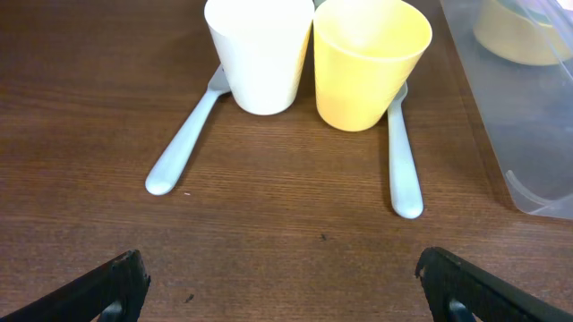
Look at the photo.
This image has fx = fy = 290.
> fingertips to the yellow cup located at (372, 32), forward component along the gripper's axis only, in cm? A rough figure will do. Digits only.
17
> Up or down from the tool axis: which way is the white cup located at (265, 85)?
up
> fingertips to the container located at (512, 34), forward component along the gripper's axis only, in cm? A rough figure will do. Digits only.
22
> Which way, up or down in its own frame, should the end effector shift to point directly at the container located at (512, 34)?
up
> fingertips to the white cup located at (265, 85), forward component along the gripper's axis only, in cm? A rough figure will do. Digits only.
15
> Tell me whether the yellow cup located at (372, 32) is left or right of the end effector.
right
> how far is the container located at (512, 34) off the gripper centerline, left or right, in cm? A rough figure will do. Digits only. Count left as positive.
-21
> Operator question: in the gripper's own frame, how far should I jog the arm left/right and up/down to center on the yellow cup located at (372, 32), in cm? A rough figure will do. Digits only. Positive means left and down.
-7, -6
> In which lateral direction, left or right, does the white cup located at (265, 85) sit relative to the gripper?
left
